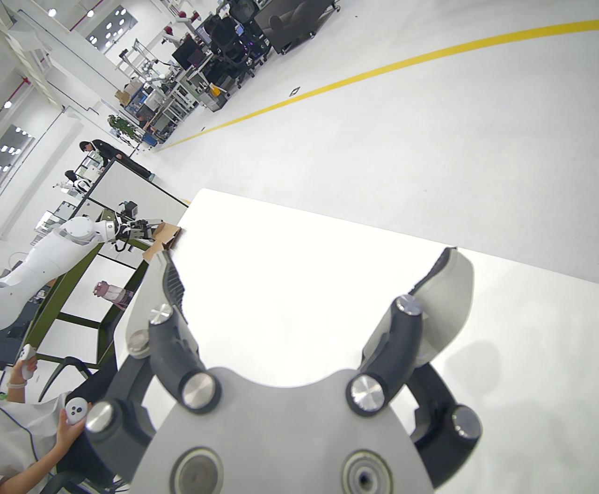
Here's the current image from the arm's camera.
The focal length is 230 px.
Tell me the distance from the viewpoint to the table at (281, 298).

13.9 in

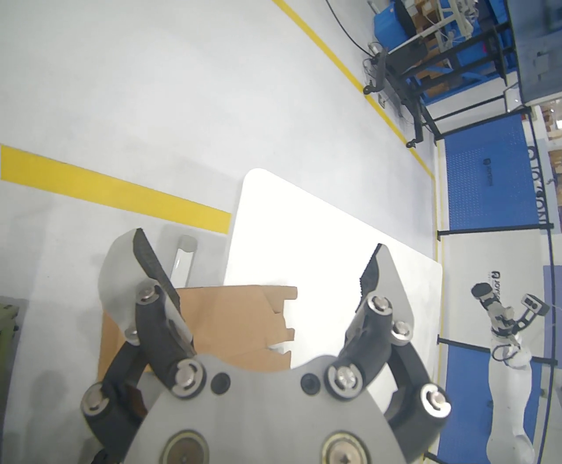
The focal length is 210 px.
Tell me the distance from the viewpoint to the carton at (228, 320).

9.9 in

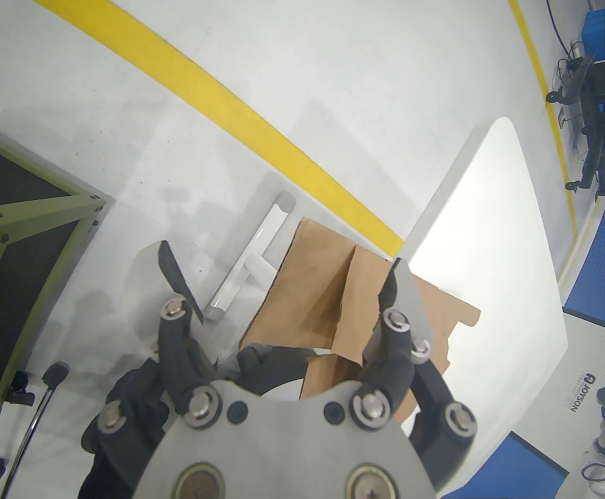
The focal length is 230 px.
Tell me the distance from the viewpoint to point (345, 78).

29.5 in

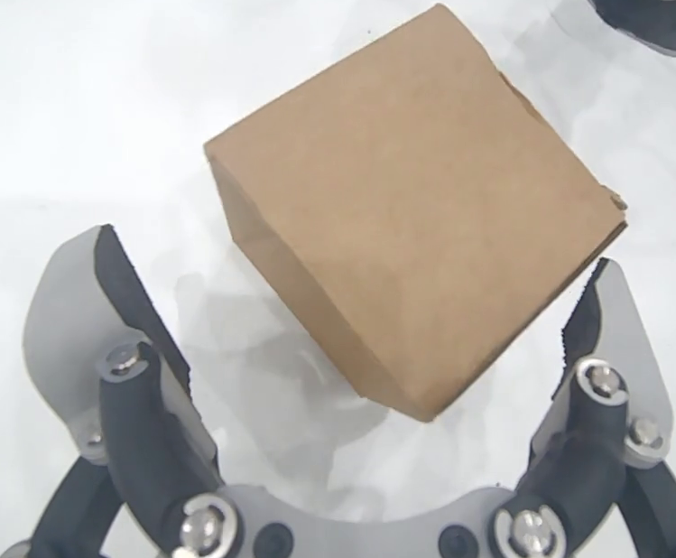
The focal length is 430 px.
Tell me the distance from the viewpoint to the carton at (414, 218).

3.9 in

